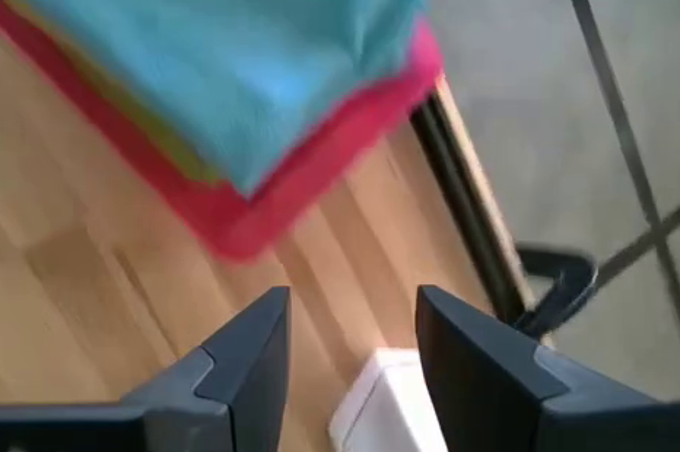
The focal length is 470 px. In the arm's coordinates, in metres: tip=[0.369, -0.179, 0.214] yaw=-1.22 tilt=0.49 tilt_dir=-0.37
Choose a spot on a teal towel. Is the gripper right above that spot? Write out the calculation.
Teal towel: pixel (242, 43)
Going straight down, the gripper lands at: (216, 252)
Gap right in the picture ≈ -0.001 m
Gap up in the picture ≈ 0.109 m
Picture right, in the arm's axes = (cos(yaw), sin(yaw)) = (cos(-1.22), sin(-1.22)) = (0.344, -0.939)
Picture up, in the arm's axes = (-sin(yaw), cos(yaw)) = (0.939, 0.344)
Move = gap right × picture right + gap up × picture up = -0.001 × (0.344, -0.939) + 0.109 × (0.939, 0.344) = (0.102, 0.038) m
Target = tip + move = (0.369, -0.179) + (0.102, 0.038) = (0.471, -0.141) m
Length of the move = √(0.102² + 0.038²) = 0.109 m
Lined up (within 0.02 m)? 0.109 ≥ 0.02, so no
